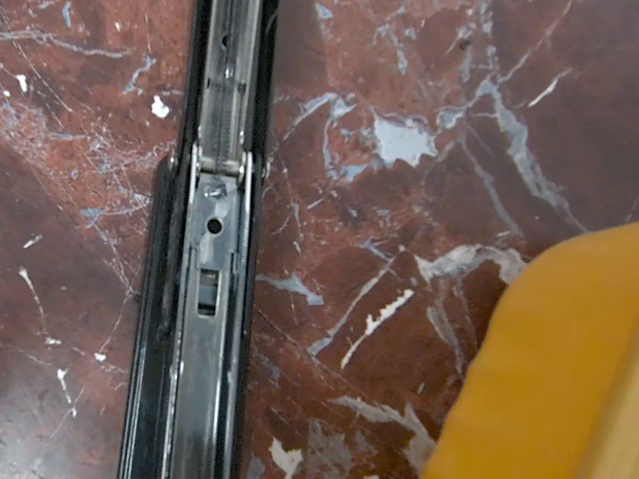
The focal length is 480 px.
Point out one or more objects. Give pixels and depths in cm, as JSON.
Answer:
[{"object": "yellow plastic bin", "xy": [521, 447], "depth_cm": 12.4}]

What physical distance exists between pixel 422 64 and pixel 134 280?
0.114 m

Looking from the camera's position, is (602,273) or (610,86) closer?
(602,273)

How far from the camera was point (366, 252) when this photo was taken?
162 mm

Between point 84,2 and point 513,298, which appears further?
point 513,298

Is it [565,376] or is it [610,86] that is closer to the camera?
[565,376]

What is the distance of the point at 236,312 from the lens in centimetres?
11.8

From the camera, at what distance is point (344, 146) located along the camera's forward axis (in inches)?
6.41

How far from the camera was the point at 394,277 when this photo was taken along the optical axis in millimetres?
165

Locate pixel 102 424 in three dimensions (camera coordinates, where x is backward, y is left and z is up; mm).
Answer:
(-130, 63, -51)

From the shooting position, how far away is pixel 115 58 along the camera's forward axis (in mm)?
140

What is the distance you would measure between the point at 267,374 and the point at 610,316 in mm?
83

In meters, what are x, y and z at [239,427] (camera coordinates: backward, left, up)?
(-0.115, 0.020, -0.042)

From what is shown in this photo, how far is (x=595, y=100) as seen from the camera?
0.638ft

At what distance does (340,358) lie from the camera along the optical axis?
0.156m

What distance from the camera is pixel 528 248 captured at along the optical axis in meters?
0.181

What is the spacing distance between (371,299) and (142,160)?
0.270ft

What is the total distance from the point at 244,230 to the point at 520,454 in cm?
7.7
